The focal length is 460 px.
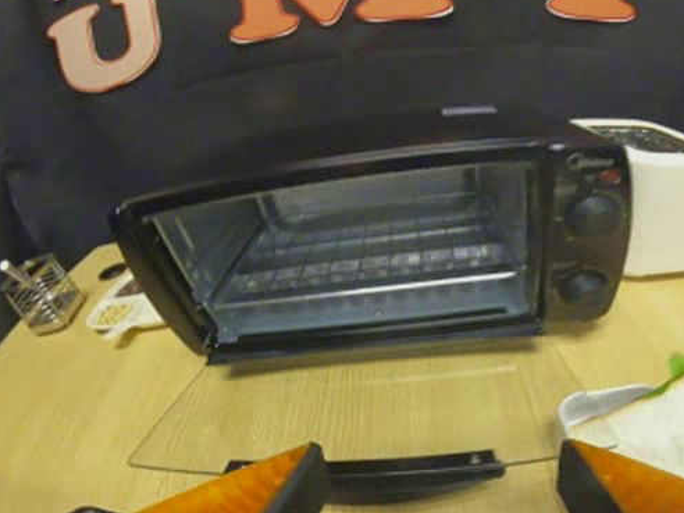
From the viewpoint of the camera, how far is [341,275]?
0.45m

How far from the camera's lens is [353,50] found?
67.1cm

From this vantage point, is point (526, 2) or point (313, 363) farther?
point (526, 2)

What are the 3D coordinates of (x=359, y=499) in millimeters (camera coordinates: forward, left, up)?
(271, -4, -189)

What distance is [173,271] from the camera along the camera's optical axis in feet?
1.24

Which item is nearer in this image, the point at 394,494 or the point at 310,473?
the point at 310,473

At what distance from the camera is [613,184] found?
0.871 feet

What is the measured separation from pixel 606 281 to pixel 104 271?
2.545ft

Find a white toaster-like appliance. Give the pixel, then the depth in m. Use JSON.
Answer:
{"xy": [674, 198], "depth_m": 0.344}

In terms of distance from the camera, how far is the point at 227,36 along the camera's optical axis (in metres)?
0.68

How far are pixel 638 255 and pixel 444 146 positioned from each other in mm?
258

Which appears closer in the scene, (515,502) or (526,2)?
(515,502)

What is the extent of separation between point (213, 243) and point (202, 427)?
19.8 cm

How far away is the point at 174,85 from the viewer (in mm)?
741

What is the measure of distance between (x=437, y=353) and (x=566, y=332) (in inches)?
4.80

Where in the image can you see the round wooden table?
(57, 421)

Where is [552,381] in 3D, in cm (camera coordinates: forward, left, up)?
(32.4, -16.7, -11.5)

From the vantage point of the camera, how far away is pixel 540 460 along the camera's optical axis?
263 millimetres

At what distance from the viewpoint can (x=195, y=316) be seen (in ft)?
1.32

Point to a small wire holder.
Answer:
(42, 291)

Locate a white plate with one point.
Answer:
(583,409)

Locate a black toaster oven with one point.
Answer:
(388,234)
